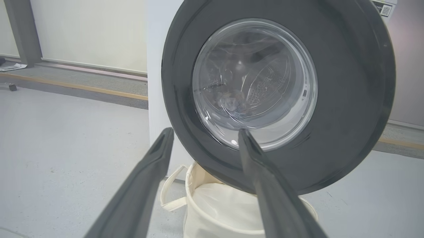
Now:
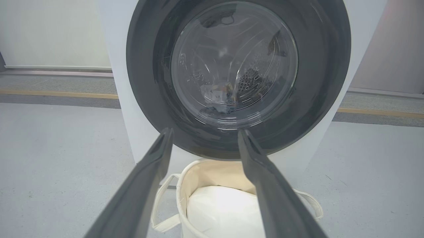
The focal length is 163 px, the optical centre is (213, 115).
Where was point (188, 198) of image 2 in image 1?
[194, 189]
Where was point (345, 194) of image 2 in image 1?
[344, 211]
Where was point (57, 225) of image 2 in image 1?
[73, 200]
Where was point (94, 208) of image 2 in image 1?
[108, 190]
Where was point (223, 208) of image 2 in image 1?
[225, 203]
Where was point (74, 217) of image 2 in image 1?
[88, 194]
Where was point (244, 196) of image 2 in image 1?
[246, 195]
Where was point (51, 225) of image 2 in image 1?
[68, 199]
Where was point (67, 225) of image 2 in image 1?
[82, 201]
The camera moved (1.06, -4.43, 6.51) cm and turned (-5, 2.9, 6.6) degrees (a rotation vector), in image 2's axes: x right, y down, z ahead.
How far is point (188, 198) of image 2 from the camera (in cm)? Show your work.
Match in image 1: (194, 189)
Lens distortion: small
Without the rotation = (194, 189) rotated by (5, -2.9, -6.6) degrees = (194, 175)
Parallax in y = 175 − 198 = -23 px
Pixels from centre = 175 − 115 = 60 px
Depth = (focal length × move down − pixels from centre × move ahead) ÷ parallax = (163 × (-4.43) − 60 × 6.51) ÷ (-23) = (-722.09 − 390.6) ÷ (-23) = -1112.69 ÷ (-23) = 48.4 cm
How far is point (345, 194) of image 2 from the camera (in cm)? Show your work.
Match in image 1: (344, 211)
Lens distortion: too large to triangulate
Depth by eye ≈ 64.0 cm
